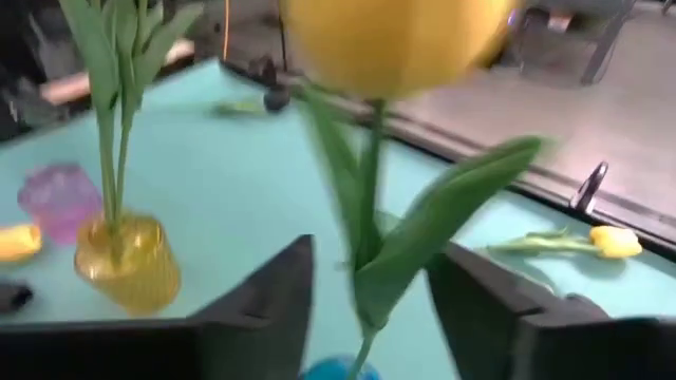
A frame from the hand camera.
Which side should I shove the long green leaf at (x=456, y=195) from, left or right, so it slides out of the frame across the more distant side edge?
right
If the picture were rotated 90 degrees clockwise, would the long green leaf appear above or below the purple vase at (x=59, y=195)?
below
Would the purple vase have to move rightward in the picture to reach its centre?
yes
